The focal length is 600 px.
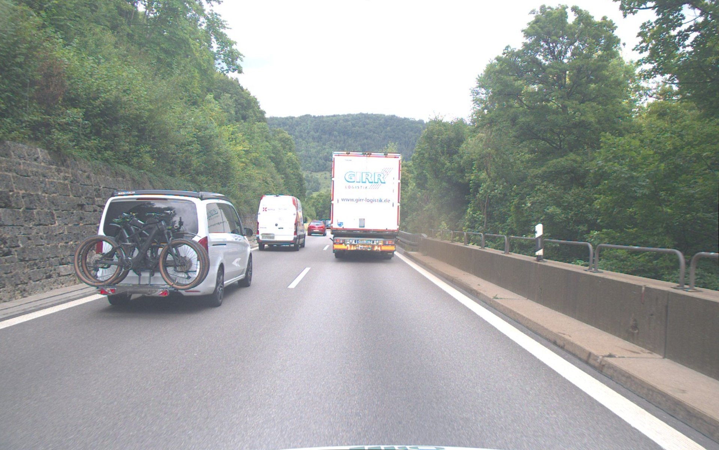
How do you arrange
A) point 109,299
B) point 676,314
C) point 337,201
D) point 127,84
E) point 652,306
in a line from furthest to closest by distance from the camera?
point 337,201, point 127,84, point 109,299, point 652,306, point 676,314

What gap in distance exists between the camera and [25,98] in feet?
42.0

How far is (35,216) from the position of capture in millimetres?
11918

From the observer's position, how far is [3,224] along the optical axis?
35.5ft

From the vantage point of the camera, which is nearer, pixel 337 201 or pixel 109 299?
pixel 109 299

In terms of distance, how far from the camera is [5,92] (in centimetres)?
1194

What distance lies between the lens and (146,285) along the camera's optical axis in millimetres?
8176

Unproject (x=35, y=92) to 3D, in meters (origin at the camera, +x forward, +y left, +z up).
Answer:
(12.49, 6.82, 2.54)

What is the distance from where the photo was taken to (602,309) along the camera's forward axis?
826 cm

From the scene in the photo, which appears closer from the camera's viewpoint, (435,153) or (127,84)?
(127,84)

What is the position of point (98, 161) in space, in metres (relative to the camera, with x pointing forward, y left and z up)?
(15.99, 7.06, 1.50)

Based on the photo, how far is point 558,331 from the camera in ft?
26.5

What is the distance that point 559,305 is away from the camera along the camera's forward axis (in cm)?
984

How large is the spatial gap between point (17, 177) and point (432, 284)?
30.6 ft

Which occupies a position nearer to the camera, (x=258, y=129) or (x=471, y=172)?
(x=471, y=172)

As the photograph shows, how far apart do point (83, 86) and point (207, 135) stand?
12257 millimetres

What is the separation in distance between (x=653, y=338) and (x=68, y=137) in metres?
12.6

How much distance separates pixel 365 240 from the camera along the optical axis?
22.0 m

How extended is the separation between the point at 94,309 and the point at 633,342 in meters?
6.84

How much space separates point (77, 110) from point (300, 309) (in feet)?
26.0

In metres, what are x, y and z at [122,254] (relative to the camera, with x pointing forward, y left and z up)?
(8.17, 3.28, -0.42)

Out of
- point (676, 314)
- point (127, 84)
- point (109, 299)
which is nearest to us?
point (676, 314)

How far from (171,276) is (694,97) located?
41.1 ft
